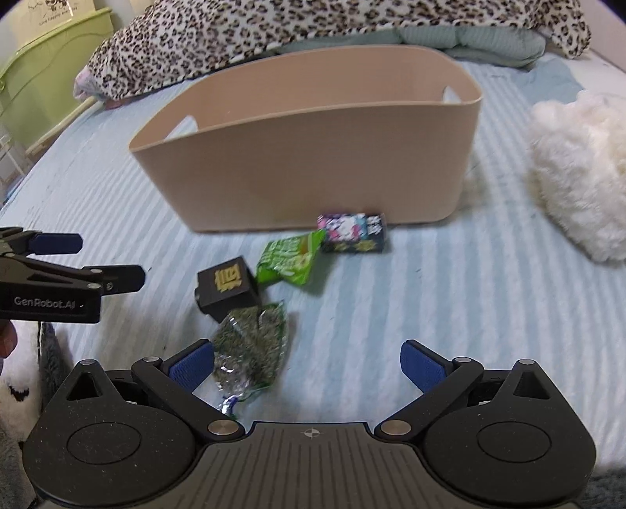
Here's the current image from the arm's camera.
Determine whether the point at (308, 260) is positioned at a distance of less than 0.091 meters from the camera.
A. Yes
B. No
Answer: B.
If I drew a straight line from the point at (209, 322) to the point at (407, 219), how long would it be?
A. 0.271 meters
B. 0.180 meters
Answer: B.
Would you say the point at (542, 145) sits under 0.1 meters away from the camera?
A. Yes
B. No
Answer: B.
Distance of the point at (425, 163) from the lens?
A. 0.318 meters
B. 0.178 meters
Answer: B.
